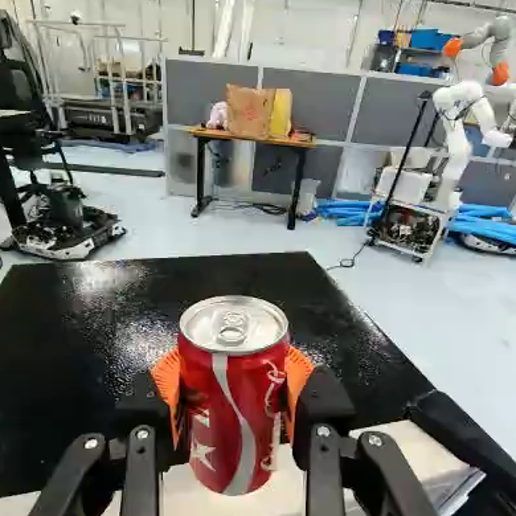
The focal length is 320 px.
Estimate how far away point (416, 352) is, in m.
1.613
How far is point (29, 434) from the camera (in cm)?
24.4
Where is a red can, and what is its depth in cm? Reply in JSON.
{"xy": [228, 429], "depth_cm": 16.7}
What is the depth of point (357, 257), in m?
2.482
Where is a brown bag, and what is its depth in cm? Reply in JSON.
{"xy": [249, 105], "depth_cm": 214.6}
